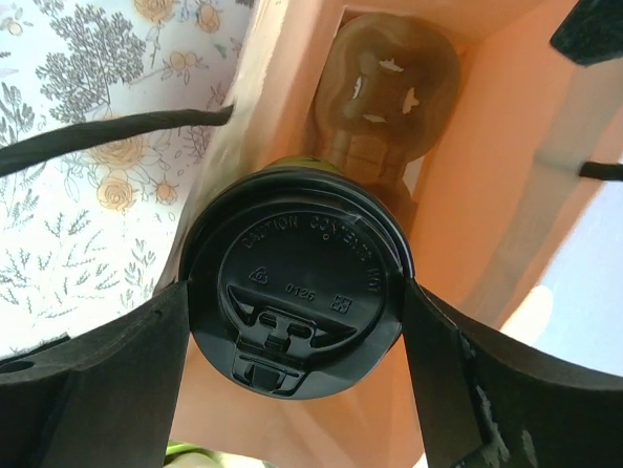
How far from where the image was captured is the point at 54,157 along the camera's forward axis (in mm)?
297

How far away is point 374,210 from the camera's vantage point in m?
0.137

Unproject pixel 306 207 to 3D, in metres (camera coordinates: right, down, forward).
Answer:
(-0.002, -0.009, 0.133)

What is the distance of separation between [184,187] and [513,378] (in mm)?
321

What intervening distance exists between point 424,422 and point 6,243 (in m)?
0.326

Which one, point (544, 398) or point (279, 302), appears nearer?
point (544, 398)

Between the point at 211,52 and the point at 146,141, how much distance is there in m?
0.085

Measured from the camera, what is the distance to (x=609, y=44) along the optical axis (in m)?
0.112

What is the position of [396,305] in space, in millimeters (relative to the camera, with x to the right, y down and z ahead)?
(30, 25, 144)

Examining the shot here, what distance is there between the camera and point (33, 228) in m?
0.309

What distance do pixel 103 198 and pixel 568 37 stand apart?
1.038 ft

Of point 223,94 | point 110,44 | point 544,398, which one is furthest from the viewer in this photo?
point 223,94

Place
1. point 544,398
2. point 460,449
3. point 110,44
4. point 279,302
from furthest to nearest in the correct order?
point 110,44 → point 279,302 → point 460,449 → point 544,398

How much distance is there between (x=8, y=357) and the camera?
1.111 feet

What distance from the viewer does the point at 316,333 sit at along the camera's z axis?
0.482 feet

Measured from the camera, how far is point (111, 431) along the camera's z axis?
0.267ft

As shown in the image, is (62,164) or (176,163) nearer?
(62,164)

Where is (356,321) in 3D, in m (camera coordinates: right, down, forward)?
(0.016, 0.031, 0.145)

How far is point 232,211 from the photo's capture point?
5.33 inches

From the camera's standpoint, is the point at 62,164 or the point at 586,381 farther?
the point at 62,164

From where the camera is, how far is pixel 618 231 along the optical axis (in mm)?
566

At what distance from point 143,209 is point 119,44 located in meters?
0.126

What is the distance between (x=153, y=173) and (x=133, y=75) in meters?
0.076
